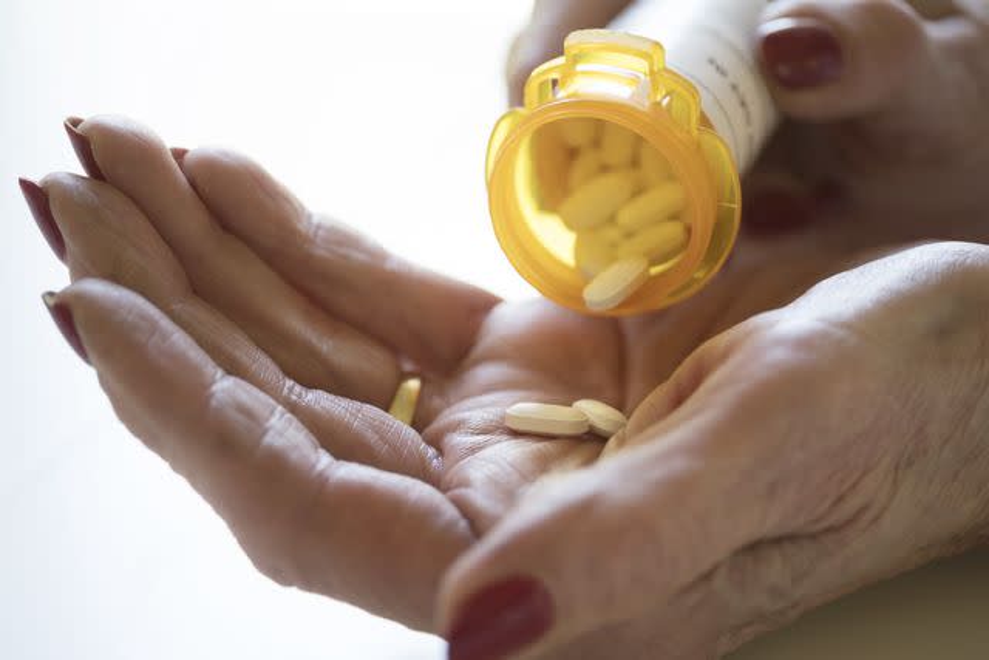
[request] I'm about to grab the white oval pill seen at (546, 419). How wide is it (centimeters)? Digits only.
[reply] 0.5
[request] Let me know the depth of the white oval pill seen at (546, 419). I need it in centimeters. Digits only.
[reply] 26.7
[request] What's the physical length of the white oval pill seen at (546, 419) (centimeters)? Digits only.
[reply] 1.4
